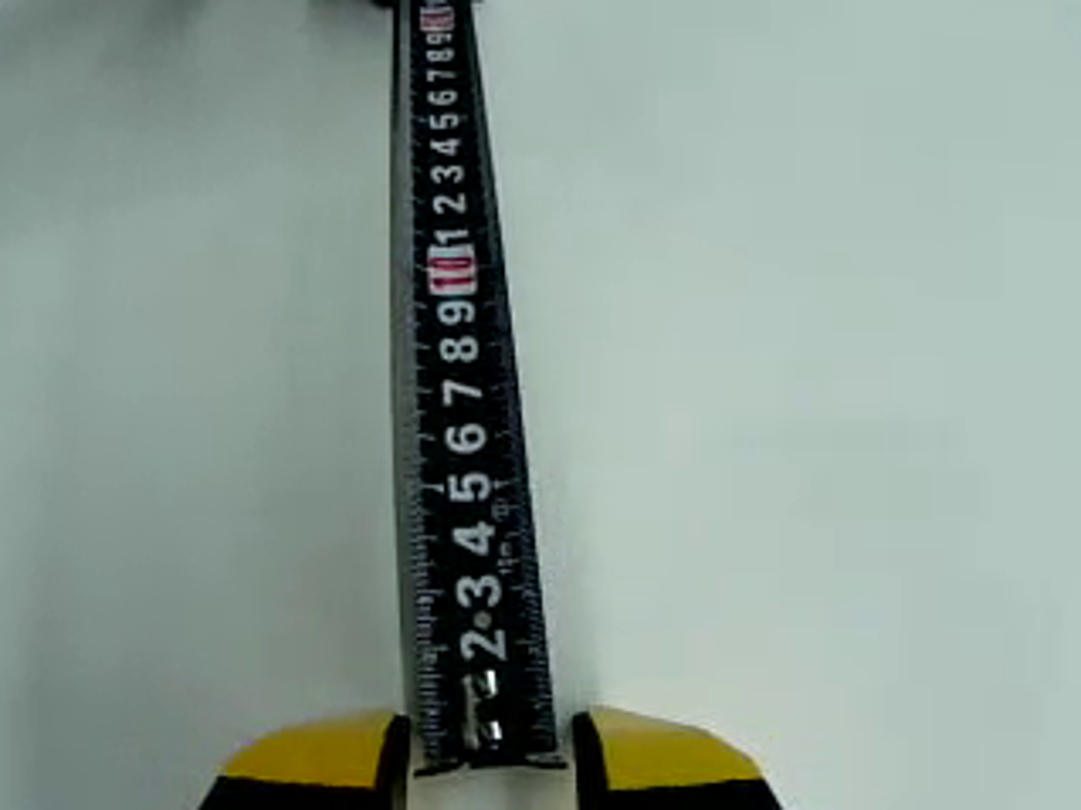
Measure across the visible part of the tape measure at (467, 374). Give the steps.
Actual span: about 2.4 cm
Edges: (399, 382), (513, 369)
Span in pixels = sqrt((513 - 399)^2 + (382 - 369)^2) = 115 px
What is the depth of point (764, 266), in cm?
17.2
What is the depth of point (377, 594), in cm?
14.1
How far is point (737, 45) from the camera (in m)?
0.212
